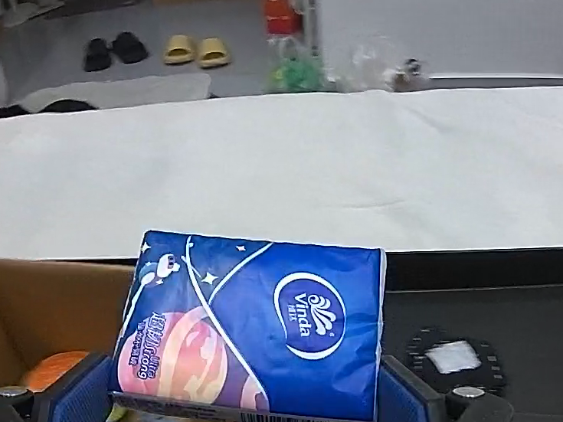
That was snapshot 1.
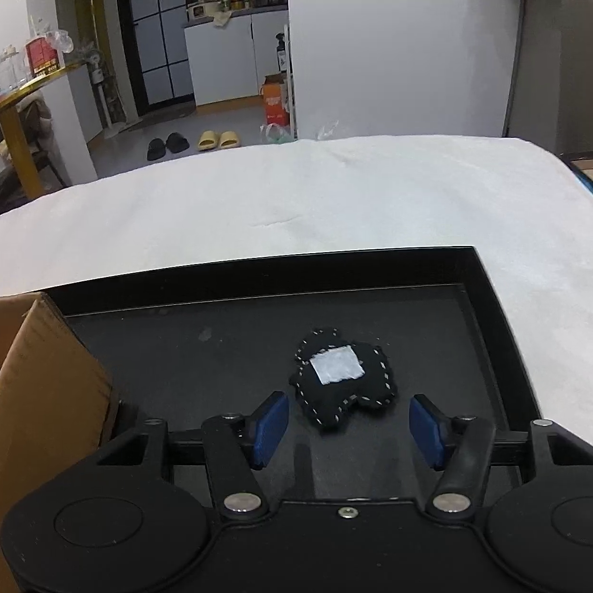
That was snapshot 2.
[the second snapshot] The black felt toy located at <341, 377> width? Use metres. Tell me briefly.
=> About 0.052 m, judging by the image.
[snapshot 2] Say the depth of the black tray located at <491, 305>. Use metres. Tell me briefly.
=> Roughly 0.207 m.
